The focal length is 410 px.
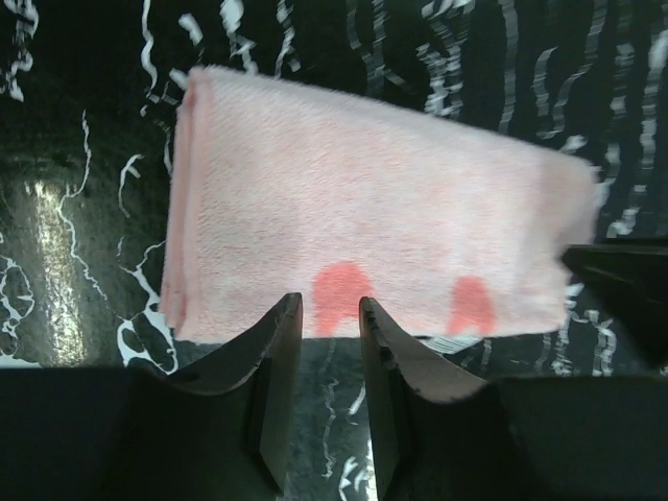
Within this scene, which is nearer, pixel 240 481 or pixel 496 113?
pixel 240 481

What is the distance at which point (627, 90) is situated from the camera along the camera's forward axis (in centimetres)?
28.5

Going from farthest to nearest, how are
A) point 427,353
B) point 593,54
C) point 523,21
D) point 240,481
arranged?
point 593,54 > point 523,21 > point 427,353 > point 240,481

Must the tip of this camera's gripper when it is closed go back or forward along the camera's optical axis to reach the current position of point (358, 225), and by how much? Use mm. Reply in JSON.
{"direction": "forward", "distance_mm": 54}

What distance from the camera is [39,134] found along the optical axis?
16.3 centimetres

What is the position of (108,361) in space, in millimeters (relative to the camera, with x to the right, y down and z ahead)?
(-108, 51, 192)

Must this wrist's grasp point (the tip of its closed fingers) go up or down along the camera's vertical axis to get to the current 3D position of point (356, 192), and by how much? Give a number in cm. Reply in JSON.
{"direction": "up", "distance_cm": 4.9}

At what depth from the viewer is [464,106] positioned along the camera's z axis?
23.7 centimetres

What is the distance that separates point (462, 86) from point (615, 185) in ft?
0.521

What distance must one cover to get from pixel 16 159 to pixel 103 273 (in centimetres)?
5.7

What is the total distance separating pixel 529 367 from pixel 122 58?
1.061 ft

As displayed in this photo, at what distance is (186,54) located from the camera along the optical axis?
0.580ft

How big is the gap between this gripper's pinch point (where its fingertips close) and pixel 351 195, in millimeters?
68

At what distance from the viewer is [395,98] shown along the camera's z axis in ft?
0.718

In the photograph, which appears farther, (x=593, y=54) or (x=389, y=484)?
(x=593, y=54)

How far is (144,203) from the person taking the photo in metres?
0.183

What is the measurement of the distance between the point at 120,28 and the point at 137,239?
0.290ft

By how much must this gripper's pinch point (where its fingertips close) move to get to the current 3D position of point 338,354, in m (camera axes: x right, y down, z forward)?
(0.004, 0.040, 0.091)

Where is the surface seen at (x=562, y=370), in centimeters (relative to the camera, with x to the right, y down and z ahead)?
(18.2, 9.3, 32.5)

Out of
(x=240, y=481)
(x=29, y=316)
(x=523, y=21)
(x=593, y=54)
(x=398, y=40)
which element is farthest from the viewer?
(x=593, y=54)

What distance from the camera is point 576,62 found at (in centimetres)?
26.2

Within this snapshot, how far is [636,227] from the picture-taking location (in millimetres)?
321

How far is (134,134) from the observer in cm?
17.6

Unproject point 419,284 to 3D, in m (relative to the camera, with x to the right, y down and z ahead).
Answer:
(0.045, 0.016, 0.222)

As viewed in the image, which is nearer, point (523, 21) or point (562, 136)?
point (523, 21)

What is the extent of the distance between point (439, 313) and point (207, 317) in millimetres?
125

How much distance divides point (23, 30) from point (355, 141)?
0.449 ft
